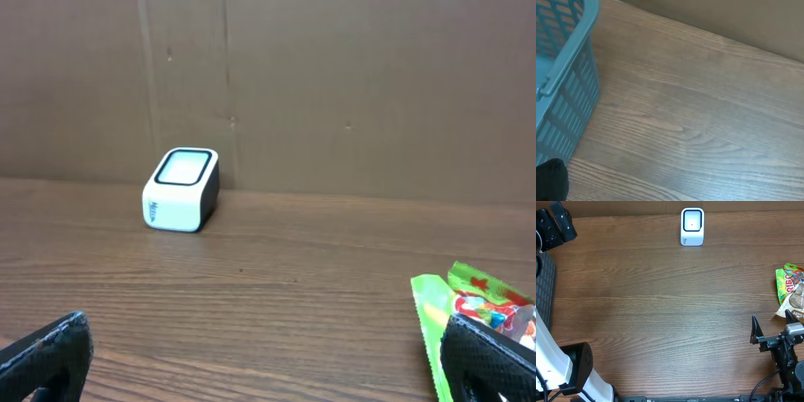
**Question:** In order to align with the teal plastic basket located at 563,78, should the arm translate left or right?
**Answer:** left

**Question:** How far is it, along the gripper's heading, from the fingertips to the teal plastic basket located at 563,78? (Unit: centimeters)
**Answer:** 20.3 cm

